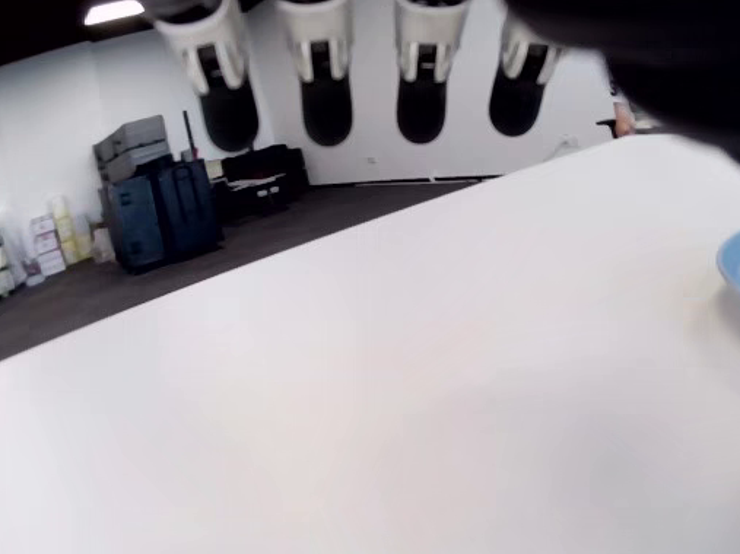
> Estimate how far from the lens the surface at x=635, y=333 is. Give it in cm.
23.2 cm.
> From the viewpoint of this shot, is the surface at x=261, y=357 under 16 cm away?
no
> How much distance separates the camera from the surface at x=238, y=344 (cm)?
The depth is 32.9 cm.
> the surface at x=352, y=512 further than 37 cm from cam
no
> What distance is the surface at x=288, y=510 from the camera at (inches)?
Roughly 6.8 in.
